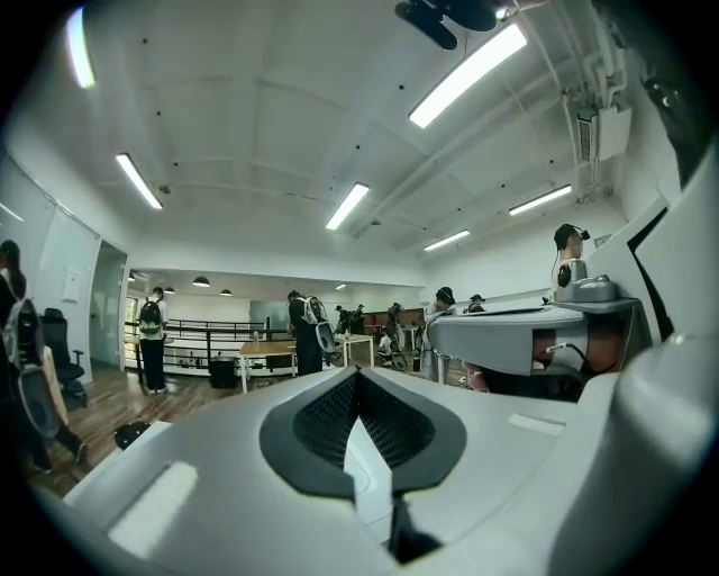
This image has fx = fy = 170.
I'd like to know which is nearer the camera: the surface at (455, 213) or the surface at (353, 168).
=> The surface at (353, 168) is nearer the lens.
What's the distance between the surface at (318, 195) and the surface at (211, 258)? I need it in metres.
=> The distance is about 2.48 meters.
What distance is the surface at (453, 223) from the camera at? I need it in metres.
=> Estimated at 3.72 meters.
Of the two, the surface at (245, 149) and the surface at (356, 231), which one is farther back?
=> The surface at (356, 231) is farther.
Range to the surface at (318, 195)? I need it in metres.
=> Somewhere near 3.06 meters.
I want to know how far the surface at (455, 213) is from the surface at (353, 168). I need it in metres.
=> Best guess: 2.45 meters.
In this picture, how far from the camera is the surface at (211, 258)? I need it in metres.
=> Its depth is about 2.74 meters.
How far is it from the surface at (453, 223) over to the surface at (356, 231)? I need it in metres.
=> Approximately 2.42 meters.
